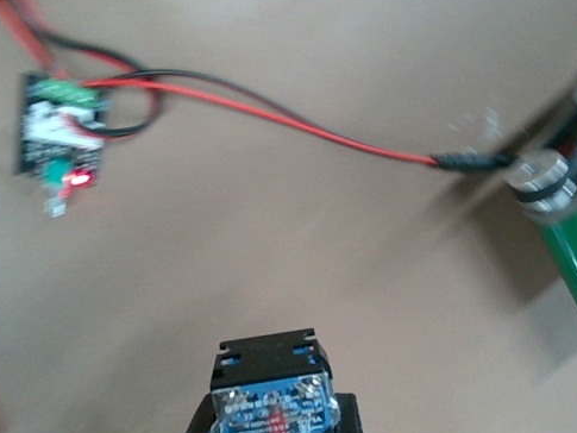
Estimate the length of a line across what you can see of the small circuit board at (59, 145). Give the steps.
Actual size ≈ 6.8 cm
Edge pixels: (51, 215), (68, 79)
Apparent size = sqrt((68 - 51)^2 + (215 - 79)^2) = 137 px
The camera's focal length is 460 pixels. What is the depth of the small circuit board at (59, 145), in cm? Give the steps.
Depth = focal length * actual size / apparent size = 460 * 6.8 / 137 = 22.8 cm
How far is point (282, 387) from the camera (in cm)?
12.8
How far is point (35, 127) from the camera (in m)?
0.213
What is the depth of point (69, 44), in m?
0.214
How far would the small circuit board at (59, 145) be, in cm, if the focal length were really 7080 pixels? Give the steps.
Depth = focal length * actual size / apparent size = 7080 * 6.8 / 137 = 351.4 cm
